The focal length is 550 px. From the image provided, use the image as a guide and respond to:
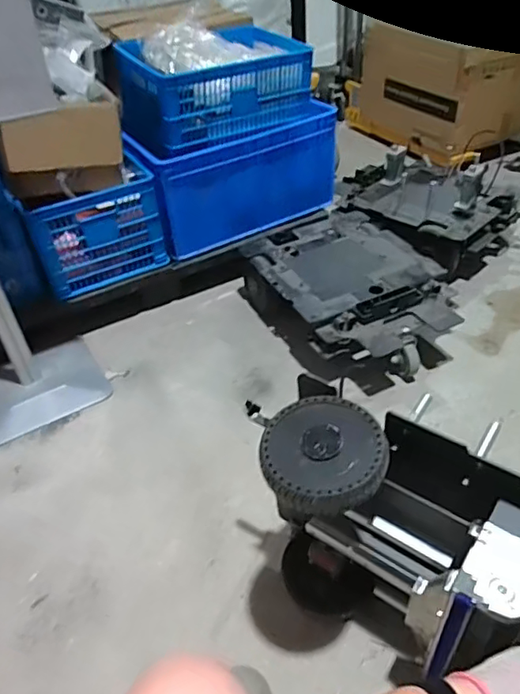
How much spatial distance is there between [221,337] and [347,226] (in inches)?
20.05

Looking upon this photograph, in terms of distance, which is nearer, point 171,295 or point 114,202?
point 114,202

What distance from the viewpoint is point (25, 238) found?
144.6 centimetres

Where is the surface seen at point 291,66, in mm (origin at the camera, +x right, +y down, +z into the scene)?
(86, -778, 1514)

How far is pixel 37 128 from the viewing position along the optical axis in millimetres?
1330

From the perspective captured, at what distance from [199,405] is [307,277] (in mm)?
430

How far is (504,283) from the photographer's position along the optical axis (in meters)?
1.654

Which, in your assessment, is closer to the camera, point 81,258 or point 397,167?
point 81,258

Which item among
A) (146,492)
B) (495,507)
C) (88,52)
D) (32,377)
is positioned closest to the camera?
(495,507)

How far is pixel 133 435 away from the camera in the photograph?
4.246ft

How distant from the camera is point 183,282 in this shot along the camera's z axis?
5.478 feet

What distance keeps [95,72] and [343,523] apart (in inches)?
55.74

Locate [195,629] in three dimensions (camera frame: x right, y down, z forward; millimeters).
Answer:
(-111, 487, 942)

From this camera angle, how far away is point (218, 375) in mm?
1457

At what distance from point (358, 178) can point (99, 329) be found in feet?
3.419

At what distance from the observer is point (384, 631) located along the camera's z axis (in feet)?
3.130

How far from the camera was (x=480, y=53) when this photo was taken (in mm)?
1870

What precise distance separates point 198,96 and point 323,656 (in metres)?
1.301

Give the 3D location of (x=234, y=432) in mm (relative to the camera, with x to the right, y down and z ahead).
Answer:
(-60, 199, 1266)

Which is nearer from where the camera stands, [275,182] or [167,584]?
[167,584]

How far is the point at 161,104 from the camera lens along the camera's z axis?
1401 mm

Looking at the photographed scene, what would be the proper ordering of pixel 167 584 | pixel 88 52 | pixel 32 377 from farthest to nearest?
pixel 88 52
pixel 32 377
pixel 167 584

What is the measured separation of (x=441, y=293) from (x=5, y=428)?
3.709ft
